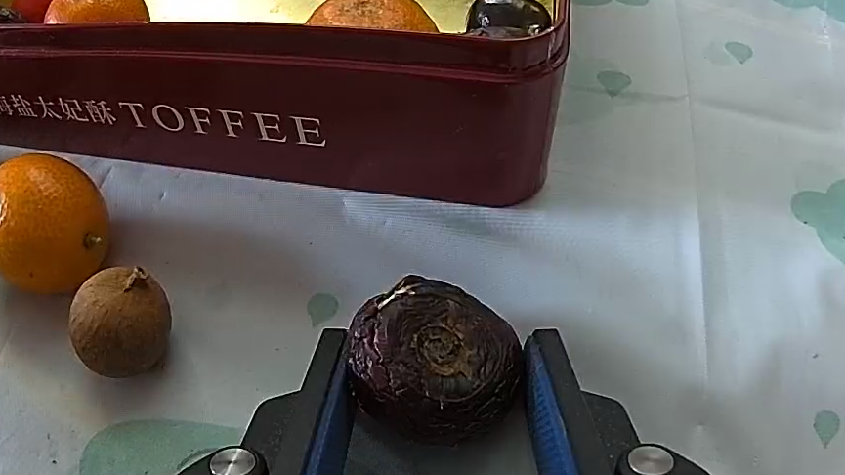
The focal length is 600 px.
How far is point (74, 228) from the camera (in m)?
0.126
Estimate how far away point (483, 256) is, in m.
0.147
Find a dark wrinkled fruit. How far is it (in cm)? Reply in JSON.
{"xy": [434, 364], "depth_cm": 10.8}
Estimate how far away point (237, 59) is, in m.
0.131
